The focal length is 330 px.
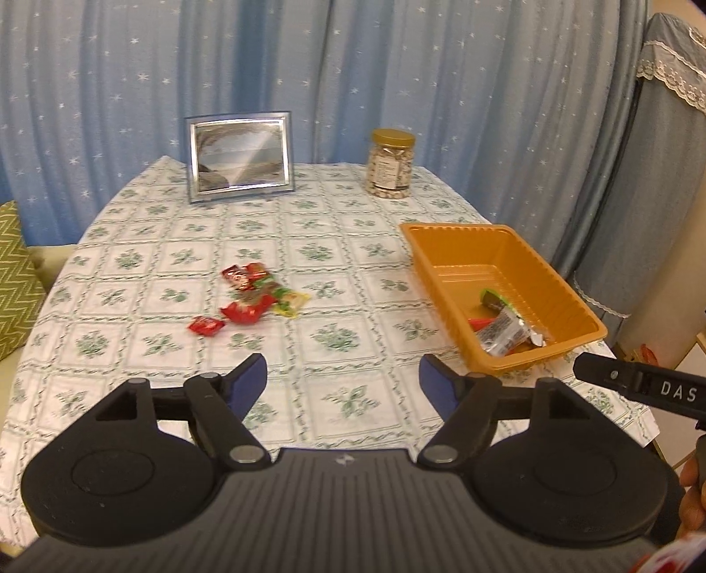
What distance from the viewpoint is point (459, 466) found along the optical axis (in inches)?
2.26

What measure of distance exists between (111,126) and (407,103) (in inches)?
33.19

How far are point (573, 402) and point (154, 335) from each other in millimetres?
393

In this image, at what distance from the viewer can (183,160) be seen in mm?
773

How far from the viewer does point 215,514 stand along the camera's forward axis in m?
0.04

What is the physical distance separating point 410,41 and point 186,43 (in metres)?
0.59

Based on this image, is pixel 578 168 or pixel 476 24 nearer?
pixel 476 24

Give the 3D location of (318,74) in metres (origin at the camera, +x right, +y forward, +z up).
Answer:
(-0.086, 0.723, 0.543)

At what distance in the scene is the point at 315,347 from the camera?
0.36m

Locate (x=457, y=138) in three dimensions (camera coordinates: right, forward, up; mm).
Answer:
(350, 981, 487)

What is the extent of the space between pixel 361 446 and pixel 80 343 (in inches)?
13.63

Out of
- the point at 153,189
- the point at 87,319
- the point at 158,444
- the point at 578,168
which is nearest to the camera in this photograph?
the point at 158,444

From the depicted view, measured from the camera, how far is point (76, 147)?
24.87 inches

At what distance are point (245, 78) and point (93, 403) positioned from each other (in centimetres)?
83.5

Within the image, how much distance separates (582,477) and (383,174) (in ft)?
2.23

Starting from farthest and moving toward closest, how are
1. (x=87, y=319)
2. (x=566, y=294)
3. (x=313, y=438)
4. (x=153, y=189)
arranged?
1. (x=153, y=189)
2. (x=566, y=294)
3. (x=87, y=319)
4. (x=313, y=438)

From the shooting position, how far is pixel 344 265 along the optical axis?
488 mm

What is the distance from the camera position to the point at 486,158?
39.54 inches

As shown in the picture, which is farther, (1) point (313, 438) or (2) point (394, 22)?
(2) point (394, 22)

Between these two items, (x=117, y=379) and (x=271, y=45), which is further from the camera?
(x=271, y=45)

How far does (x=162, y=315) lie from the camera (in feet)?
1.18

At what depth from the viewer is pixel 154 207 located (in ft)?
1.85

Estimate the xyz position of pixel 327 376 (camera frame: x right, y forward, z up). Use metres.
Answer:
(-0.026, 0.332, -0.092)
